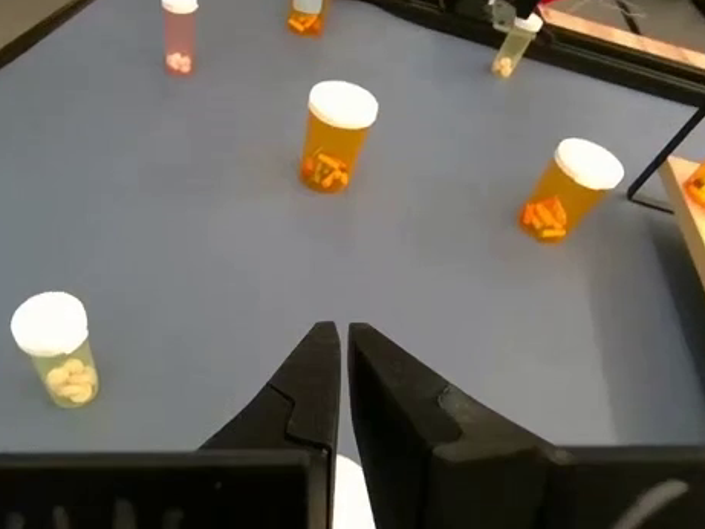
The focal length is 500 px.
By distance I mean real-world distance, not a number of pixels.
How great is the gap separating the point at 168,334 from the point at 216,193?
0.371 ft

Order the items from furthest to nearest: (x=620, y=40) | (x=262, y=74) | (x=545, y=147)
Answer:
(x=620, y=40), (x=545, y=147), (x=262, y=74)

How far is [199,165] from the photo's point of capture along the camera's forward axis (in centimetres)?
34.2

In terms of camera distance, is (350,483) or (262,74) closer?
(350,483)

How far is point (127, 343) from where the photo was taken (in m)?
0.25

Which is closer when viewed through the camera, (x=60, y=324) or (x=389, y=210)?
(x=60, y=324)

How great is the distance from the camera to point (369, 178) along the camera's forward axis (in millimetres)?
380

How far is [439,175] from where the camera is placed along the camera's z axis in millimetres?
404

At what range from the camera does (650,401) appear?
0.31 meters

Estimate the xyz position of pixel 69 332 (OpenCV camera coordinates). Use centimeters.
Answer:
(-10.8, 2.6, 18.1)

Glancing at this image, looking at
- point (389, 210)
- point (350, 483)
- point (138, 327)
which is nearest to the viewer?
point (350, 483)

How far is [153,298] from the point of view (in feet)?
0.88

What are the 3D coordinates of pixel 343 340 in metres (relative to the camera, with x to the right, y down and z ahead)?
(-0.006, 0.042, 0.280)

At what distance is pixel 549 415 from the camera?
286 mm

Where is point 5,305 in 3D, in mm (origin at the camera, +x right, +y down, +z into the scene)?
(-179, 21, 240)

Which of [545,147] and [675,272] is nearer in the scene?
[675,272]

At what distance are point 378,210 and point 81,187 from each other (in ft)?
0.65

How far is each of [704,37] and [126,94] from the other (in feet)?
12.41

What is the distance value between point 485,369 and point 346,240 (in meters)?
0.12

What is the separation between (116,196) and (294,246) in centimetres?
11.8

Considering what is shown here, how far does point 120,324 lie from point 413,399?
0.22 meters

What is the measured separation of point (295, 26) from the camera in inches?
19.60

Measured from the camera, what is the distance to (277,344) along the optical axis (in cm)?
26.9
